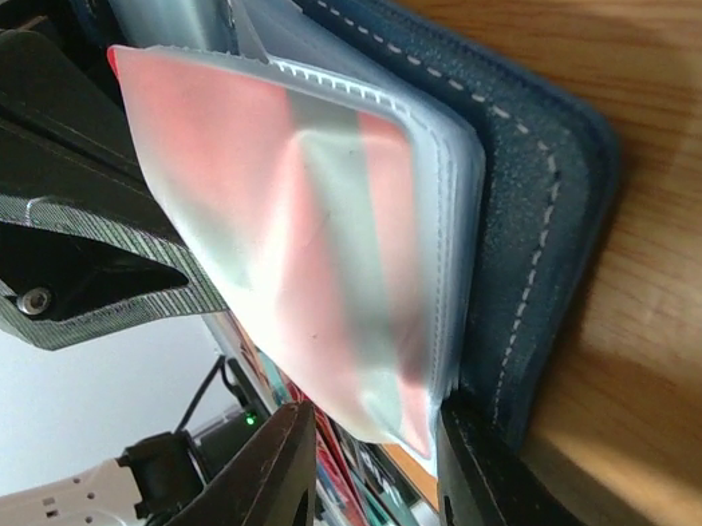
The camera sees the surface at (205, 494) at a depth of 6.3 cm.
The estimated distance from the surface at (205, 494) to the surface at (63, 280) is 8.6 cm.
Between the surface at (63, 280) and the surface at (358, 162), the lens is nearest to the surface at (358, 162).
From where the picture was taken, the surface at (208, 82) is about 7.1 cm away.
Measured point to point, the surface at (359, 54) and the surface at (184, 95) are 2.8 cm apart.
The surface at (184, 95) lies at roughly 7.5 cm from the camera.
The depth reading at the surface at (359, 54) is 6.3 cm.
